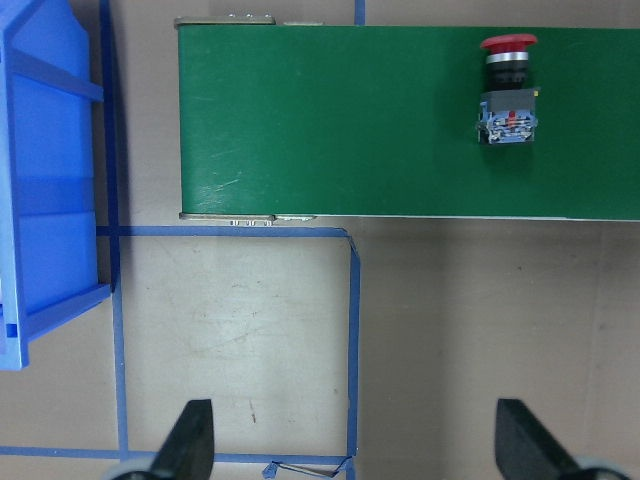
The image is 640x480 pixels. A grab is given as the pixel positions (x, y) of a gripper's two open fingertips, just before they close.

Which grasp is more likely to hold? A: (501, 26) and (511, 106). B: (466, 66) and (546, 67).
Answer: B

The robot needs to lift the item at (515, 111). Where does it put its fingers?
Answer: [[467, 89], [542, 90]]

